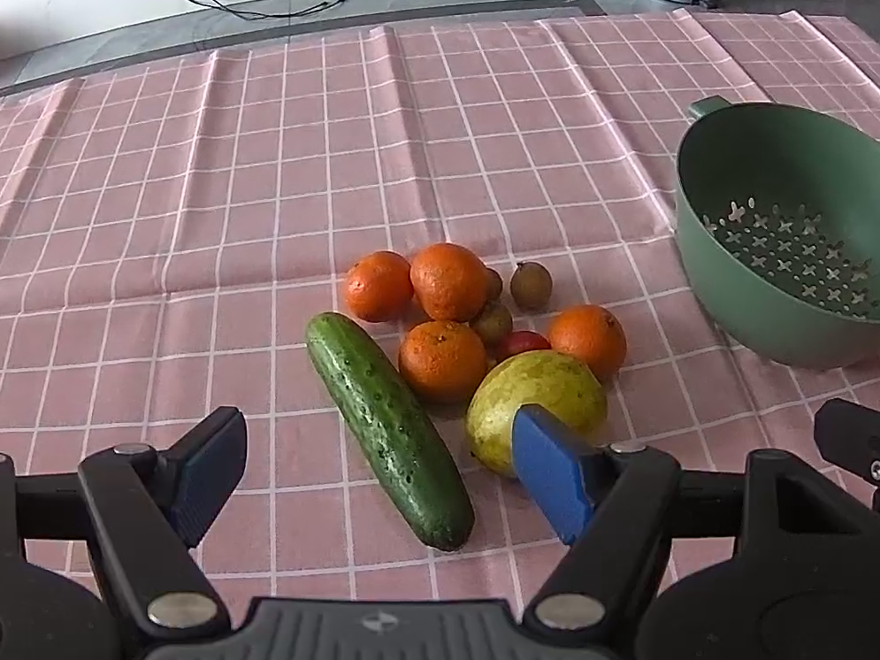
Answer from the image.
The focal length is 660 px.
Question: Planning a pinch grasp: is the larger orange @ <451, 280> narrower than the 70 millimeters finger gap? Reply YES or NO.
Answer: YES

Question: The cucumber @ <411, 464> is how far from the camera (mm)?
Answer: around 300 millimeters

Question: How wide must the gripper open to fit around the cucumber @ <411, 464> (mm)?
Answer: around 36 millimeters

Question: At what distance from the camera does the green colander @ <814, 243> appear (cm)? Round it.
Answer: around 40 centimeters

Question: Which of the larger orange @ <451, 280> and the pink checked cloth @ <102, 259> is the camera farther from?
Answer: the pink checked cloth

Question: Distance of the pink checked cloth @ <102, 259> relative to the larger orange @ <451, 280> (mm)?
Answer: around 267 millimeters

